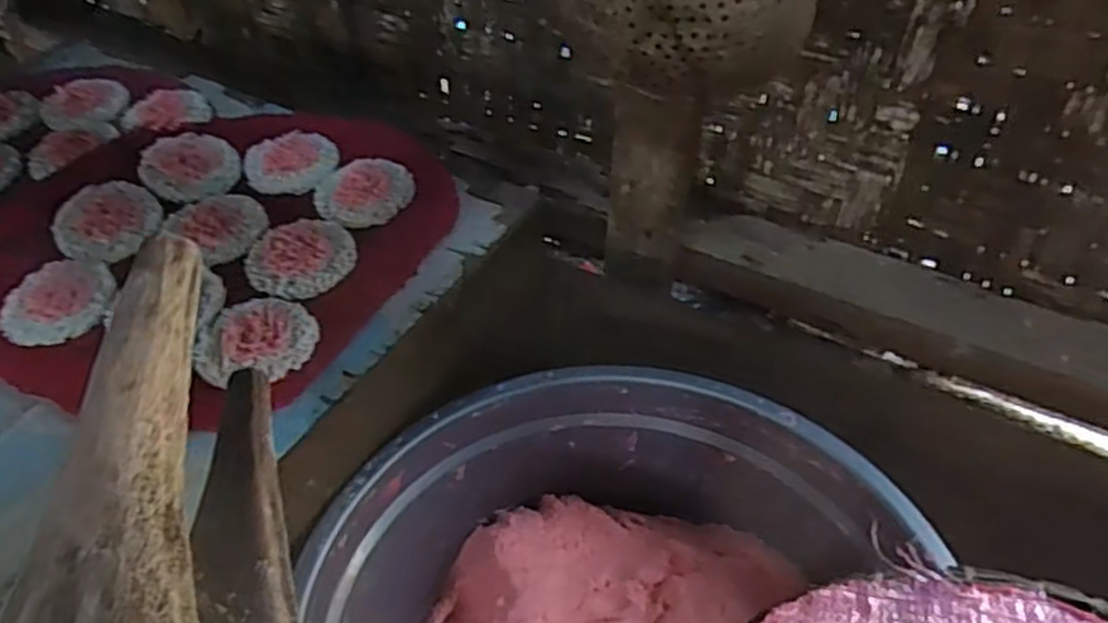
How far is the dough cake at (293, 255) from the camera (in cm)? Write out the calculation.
Opposite edges: (244, 262), (357, 261)
Real size: about 8.4 cm
Size in pixels = sqrt((357 - 244)^2 + (262 - 261)^2) = 113 px
Focal length: about 770 px
Depth = focal length * real size / size in pixels = 770 * 8.4 / 113 = 57.2 cm
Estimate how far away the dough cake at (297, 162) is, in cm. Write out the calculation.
Opposite edges: (245, 180), (338, 149)
Real size: about 8.2 cm
Size in pixels = sqrt((338 - 245)^2 + (180 - 149)^2) = 98 px
Depth = focal length * real size / size in pixels = 770 * 8.2 / 98 = 64.4 cm
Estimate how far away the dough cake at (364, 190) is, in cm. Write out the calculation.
Opposite edges: (313, 194), (414, 193)
Real size: about 8.2 cm
Size in pixels = sqrt((414 - 313)^2 + (194 - 193)^2) = 101 px
Depth = focal length * real size / size in pixels = 770 * 8.2 / 101 = 62.5 cm
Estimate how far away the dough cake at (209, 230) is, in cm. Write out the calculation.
Opposite edges: (185, 205), (245, 255)
Real size: about 6.2 cm
Size in pixels = sqrt((245 - 185)^2 + (255 - 205)^2) = 78 px
Depth = focal length * real size / size in pixels = 770 * 6.2 / 78 = 61.2 cm
